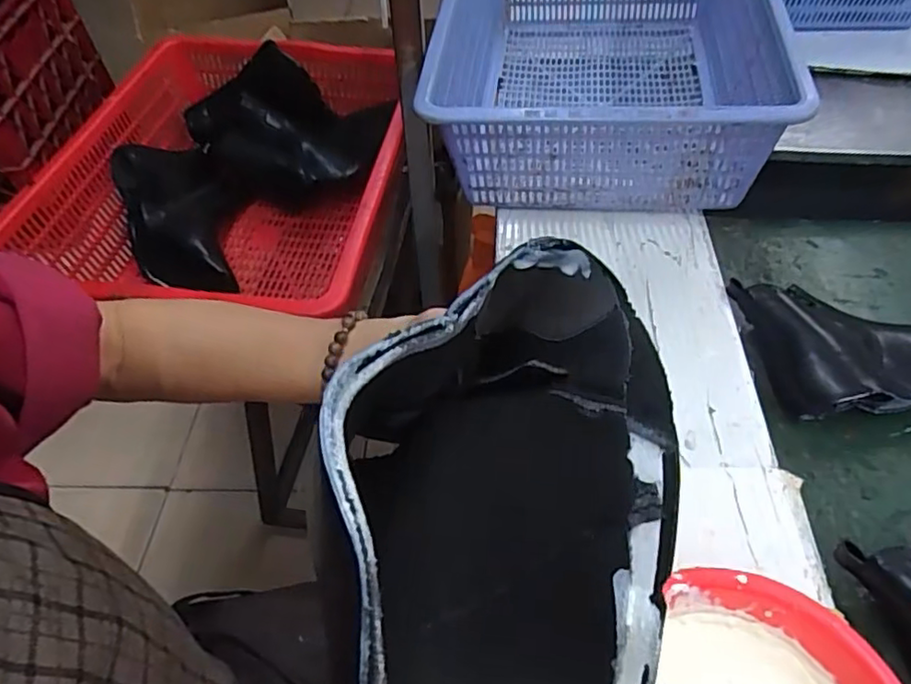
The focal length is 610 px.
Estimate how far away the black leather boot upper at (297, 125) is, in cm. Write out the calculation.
Edge pixels: (209, 93), (368, 173)
Actual size ≈ 23.6 cm
Size in the image = √((368 - 209)² + (173 - 93)²) = 178 px
Distance from the camera = focal length · actual size / size in the image = 610 · 23.6 / 178 = 80.9 cm
